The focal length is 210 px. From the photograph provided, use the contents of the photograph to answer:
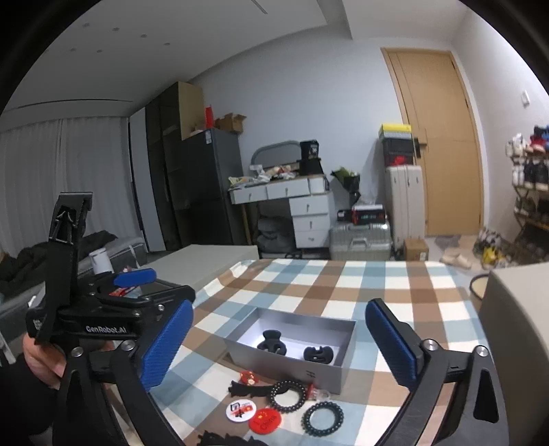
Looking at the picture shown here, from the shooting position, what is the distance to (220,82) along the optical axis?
2199 millimetres

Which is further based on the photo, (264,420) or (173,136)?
(173,136)

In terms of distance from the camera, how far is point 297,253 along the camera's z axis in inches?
79.88

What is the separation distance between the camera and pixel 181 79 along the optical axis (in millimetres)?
2104

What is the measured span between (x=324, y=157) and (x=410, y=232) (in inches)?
45.35

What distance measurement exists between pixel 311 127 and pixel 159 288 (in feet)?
6.78

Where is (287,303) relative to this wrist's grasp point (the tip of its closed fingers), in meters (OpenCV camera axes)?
(0.015, 0.117, 0.355)

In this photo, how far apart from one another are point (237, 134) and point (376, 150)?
1.61 meters

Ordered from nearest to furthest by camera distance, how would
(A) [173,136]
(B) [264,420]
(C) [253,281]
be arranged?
(B) [264,420] < (C) [253,281] < (A) [173,136]

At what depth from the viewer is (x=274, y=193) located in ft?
6.15

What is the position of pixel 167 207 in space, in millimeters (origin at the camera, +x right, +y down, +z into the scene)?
(-1529, -416, 2552)

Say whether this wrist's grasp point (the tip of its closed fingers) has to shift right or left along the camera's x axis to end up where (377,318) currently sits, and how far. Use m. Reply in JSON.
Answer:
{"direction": "right", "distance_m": 0.047}

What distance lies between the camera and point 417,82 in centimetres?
140.0

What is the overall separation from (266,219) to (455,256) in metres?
1.87

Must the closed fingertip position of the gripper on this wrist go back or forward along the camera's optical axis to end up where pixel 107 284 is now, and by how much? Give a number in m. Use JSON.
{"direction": "forward", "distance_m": 0.039}

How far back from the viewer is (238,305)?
0.50 metres

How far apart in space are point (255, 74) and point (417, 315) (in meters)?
2.79

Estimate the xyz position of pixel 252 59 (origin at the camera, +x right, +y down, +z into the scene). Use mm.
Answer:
(-354, -2267, 1943)

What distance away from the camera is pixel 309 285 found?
552 mm

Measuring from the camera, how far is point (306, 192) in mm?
1769

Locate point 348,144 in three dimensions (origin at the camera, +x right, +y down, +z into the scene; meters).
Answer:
(0.692, -0.952, 1.928)

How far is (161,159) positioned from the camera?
93.04 inches

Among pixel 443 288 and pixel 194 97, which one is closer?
pixel 443 288

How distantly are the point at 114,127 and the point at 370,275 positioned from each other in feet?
13.03

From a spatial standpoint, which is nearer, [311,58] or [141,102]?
[311,58]

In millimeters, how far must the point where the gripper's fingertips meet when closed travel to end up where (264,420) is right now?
203

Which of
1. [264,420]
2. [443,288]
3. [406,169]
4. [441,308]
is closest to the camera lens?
[264,420]
